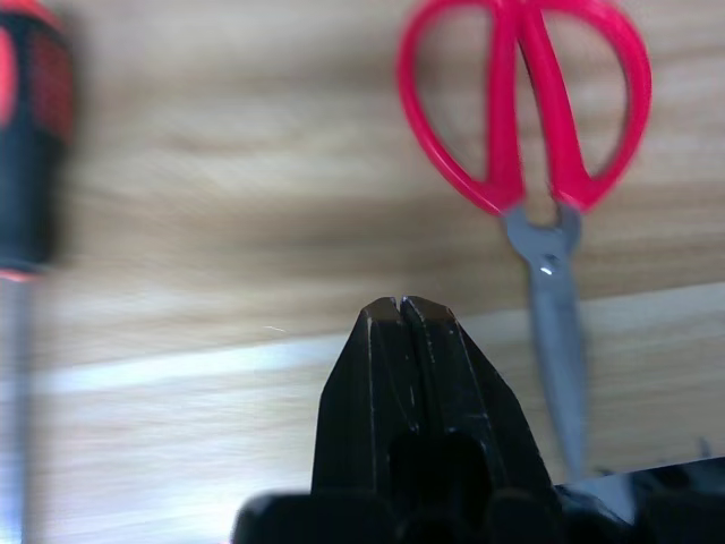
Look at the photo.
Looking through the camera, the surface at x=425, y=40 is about 16.3 cm away.
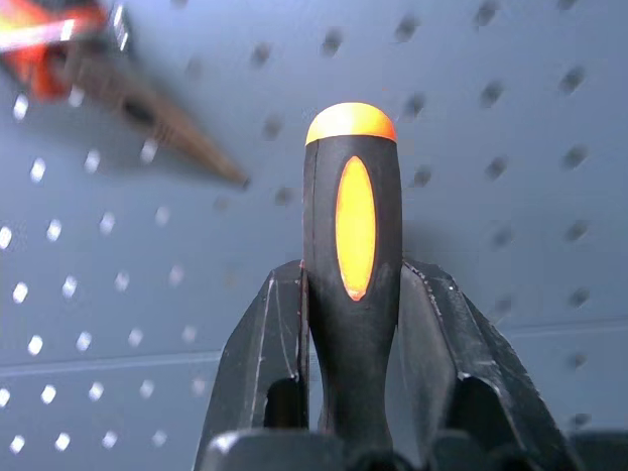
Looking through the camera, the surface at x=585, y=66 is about 13.1 cm away.
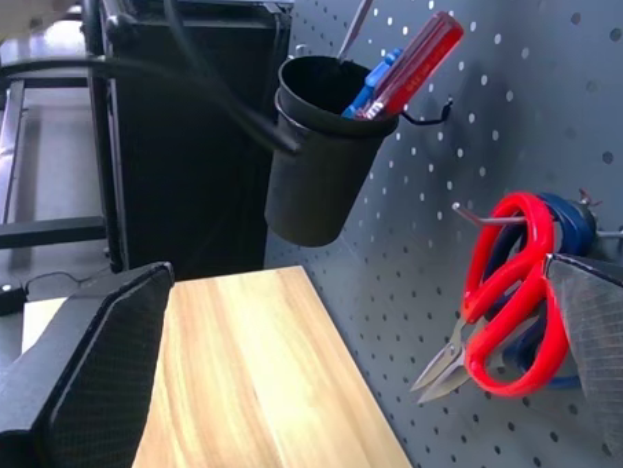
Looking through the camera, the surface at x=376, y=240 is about 45.3 cm away.
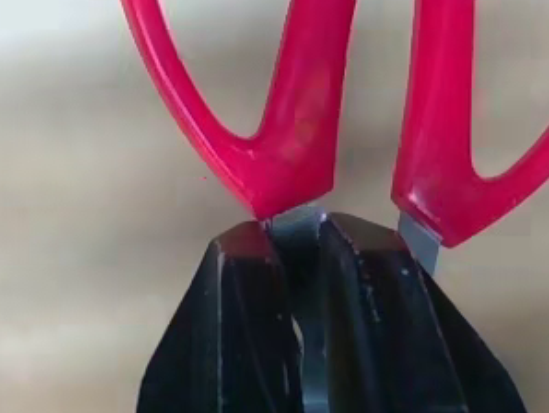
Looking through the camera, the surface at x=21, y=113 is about 20.7 cm away.
